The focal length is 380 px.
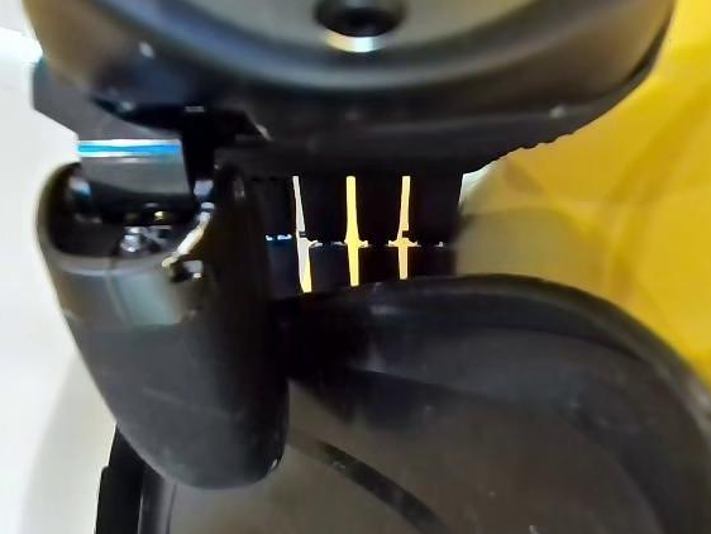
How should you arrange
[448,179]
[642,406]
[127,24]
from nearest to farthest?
1. [127,24]
2. [642,406]
3. [448,179]

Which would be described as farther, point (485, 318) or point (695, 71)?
point (695, 71)

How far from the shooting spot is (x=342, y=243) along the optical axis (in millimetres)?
121

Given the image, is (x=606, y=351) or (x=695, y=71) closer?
(x=606, y=351)

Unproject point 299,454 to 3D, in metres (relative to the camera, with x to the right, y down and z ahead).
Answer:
(-0.016, 0.052, 0.103)

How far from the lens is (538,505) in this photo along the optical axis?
0.262 feet

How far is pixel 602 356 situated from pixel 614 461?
2.0cm

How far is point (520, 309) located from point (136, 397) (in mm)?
75

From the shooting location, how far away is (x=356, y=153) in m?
0.07

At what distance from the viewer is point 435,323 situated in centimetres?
8.9

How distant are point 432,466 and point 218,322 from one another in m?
0.06

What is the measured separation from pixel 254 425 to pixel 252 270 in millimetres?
31

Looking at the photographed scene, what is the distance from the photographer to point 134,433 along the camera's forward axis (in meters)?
0.07

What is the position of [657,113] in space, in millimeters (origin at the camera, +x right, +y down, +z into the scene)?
(104, -53, 135)

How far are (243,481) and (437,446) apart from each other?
43mm

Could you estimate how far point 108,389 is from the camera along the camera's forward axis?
0.06 meters

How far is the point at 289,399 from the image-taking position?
0.09 metres

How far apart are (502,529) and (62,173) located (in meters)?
0.11

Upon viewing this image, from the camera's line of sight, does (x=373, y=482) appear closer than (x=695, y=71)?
Yes

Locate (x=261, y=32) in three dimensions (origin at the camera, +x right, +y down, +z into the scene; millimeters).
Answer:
(-11, -28, 46)

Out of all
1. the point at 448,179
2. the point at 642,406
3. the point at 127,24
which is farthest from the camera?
the point at 448,179

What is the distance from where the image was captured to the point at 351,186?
4.42 inches

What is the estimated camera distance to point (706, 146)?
5.07 inches
